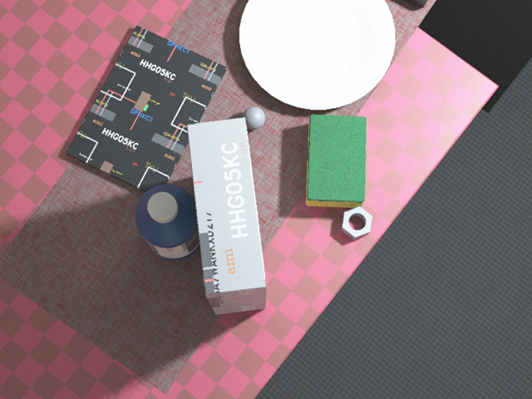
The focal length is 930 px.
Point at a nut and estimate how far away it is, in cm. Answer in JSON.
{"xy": [363, 216], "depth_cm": 107.8}
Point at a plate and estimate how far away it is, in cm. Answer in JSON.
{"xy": [317, 48], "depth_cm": 113.2}
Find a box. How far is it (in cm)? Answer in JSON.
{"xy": [227, 216], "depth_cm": 88.4}
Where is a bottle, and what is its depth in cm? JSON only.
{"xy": [168, 221], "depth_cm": 95.3}
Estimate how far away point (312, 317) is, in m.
1.067
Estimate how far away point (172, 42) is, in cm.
112.7
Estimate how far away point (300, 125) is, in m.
1.115
